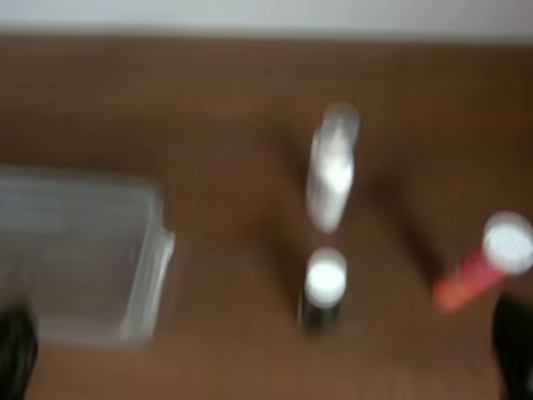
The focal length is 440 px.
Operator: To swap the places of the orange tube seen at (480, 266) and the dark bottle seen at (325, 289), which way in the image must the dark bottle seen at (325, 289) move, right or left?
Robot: right
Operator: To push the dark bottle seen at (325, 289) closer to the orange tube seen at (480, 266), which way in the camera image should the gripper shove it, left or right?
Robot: right
